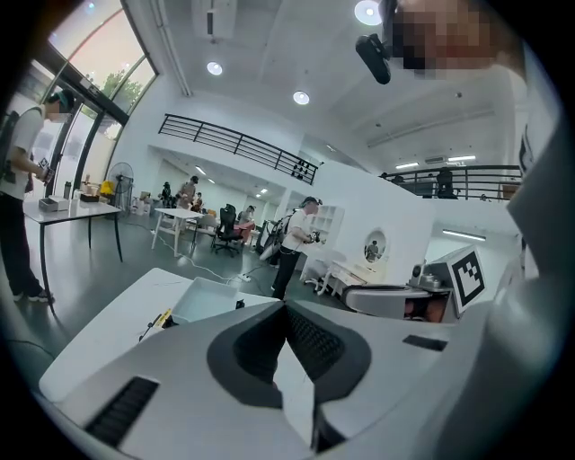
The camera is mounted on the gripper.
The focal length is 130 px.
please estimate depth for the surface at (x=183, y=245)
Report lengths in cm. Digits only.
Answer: 252.5
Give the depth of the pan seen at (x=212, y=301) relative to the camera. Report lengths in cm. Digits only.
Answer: 41.0
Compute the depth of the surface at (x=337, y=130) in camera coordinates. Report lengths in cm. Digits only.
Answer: 434.8
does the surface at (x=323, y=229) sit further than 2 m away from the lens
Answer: yes
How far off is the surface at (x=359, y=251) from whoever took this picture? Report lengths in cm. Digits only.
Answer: 235.3
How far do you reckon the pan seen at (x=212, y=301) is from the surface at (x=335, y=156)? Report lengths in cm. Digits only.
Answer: 638.8
